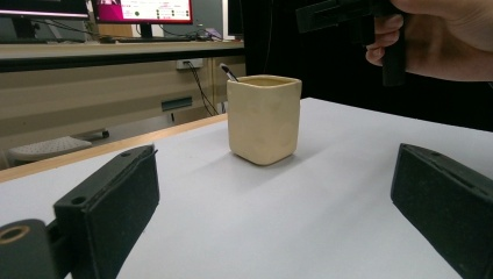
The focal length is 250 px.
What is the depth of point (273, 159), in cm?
34.2
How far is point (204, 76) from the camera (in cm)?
162.8
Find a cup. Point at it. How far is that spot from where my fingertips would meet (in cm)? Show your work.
Where the fingertips would meet: pixel (268, 156), depth ≈ 11.4 cm
Cup: pixel (264, 119), depth ≈ 31.2 cm
Ahead = object depth − fingertip depth = 31.2 − 11.4 = 19.8 cm
Right of the fingertips ≈ 1.2 cm
Down from the fingertips ≈ -3.3 cm
Straight-line distance = √(ahead² + right² + down²) = √(19.8² + 1.2² + (-3.3)²) = 20.1 cm
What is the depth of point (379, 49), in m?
0.30
